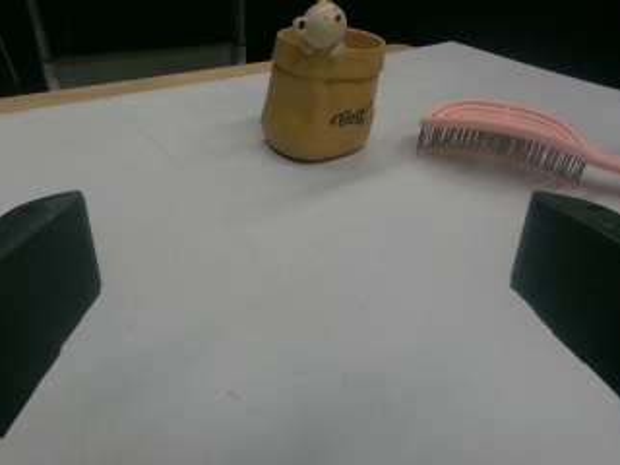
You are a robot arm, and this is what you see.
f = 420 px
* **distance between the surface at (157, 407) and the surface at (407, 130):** 0.30 meters.
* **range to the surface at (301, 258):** 0.22 meters.
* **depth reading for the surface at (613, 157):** 0.30 meters.
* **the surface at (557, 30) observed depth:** 1.12 meters.
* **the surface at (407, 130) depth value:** 0.37 meters.
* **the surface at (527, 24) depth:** 1.17 meters.
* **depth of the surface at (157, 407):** 0.15 meters.
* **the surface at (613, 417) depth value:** 0.16 meters.
